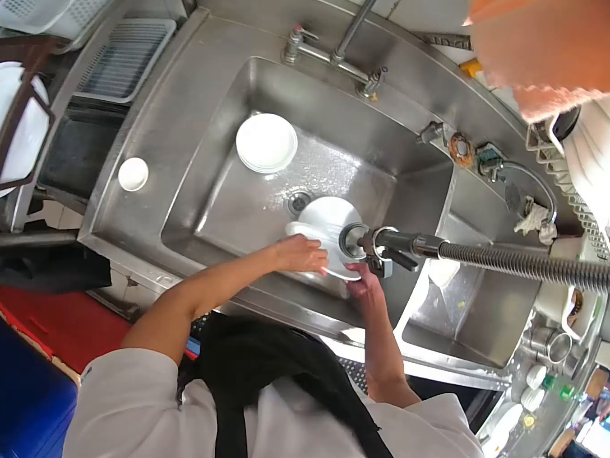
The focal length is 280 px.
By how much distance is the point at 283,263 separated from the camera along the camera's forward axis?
564 millimetres

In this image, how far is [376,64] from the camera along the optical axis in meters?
0.59

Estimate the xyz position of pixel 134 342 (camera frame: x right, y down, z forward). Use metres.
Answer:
(-0.191, 0.131, 0.253)

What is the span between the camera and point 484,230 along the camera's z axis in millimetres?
1101

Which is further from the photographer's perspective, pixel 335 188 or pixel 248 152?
pixel 335 188

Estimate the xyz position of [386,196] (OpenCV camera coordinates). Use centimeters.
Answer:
(31.1, -12.1, 101.7)

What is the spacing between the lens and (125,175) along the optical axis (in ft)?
1.67

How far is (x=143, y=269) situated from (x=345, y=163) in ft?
2.55

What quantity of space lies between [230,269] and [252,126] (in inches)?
21.07

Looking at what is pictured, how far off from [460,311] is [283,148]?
3.525 ft

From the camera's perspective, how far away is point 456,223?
1.13 m

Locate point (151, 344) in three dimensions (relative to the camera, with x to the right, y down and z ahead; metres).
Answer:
(-0.170, 0.131, 0.257)

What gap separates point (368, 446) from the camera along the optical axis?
203 millimetres

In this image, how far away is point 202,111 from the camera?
1.885 ft

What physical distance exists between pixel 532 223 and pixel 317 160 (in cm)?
85.0

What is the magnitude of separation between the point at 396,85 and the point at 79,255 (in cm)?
91.0

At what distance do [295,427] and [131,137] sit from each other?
639 millimetres

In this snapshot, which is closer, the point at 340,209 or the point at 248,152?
the point at 248,152

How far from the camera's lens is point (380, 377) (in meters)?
0.47

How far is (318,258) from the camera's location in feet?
1.99
